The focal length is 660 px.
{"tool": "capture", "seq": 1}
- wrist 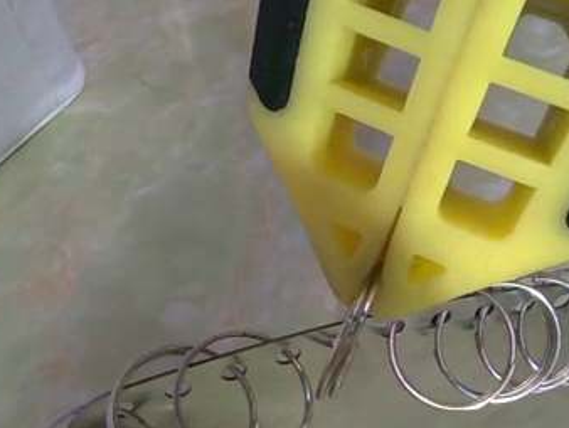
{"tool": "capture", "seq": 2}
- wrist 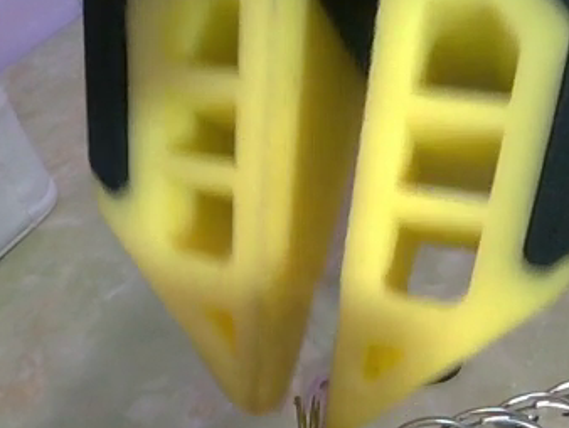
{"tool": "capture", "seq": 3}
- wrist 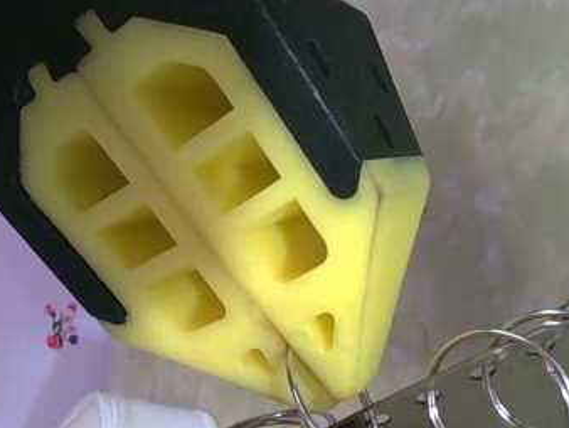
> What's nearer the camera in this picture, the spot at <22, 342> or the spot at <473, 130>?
the spot at <473, 130>
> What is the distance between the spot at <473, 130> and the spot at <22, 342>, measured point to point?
about 60 centimetres
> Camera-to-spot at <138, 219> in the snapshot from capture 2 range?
about 9 centimetres
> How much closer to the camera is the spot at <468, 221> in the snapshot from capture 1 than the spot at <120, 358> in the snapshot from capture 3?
66 centimetres
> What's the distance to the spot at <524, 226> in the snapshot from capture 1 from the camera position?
about 8 centimetres
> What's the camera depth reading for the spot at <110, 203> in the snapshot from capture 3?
about 9 centimetres
